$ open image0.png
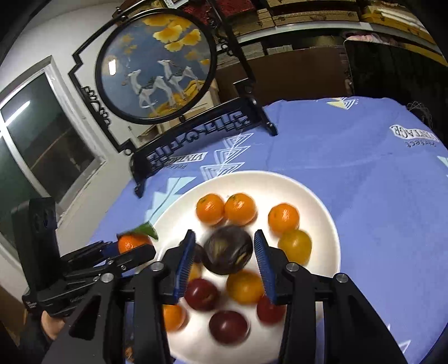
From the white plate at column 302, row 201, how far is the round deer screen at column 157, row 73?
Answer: The distance is about 40.1 centimetres.
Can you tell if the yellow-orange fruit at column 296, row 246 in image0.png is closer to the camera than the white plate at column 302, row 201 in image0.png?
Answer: Yes.
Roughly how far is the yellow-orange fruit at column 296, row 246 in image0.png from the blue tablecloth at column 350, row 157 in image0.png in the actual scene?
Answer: They're about 20.6 centimetres apart.
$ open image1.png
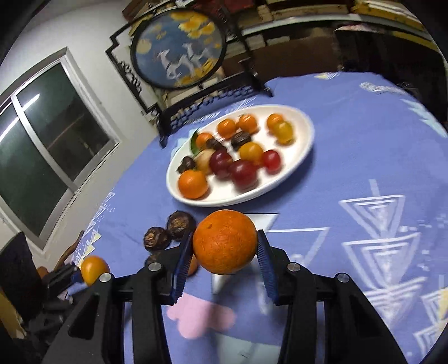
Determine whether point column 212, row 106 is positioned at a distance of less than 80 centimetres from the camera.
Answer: Yes.
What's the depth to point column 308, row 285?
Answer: 6.3 centimetres.
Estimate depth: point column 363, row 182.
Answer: Around 16.1 centimetres.
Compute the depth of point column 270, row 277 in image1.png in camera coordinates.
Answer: Looks like 7.8 centimetres.
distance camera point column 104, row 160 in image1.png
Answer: Estimated at 112.6 centimetres.
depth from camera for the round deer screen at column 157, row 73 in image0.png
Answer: About 31.1 centimetres from the camera.
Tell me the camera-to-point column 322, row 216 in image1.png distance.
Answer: I'd estimate 16.5 centimetres.
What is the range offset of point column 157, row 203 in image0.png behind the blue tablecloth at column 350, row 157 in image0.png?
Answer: 12.1 centimetres more distance.
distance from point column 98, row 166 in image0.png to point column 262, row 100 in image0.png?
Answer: Just about 132.0 centimetres.
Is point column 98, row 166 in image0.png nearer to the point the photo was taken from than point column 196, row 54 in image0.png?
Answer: No.
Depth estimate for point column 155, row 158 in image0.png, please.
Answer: Roughly 45.0 centimetres from the viewpoint.
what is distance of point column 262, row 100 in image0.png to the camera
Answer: Approximately 100.7 centimetres.
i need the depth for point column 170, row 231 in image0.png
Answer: Its depth is about 25.8 centimetres.
